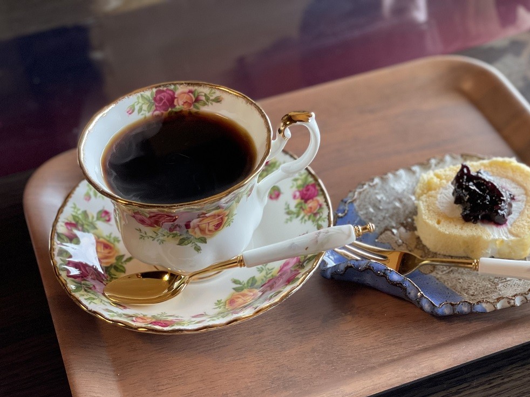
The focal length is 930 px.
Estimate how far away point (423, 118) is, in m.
0.574
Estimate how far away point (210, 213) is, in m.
0.441
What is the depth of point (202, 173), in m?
0.463
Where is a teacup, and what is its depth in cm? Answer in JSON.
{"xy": [203, 216], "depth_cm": 44.1}
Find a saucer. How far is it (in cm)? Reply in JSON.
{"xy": [203, 298], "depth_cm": 46.3}
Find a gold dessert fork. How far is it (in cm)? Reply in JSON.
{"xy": [484, 266], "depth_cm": 45.2}
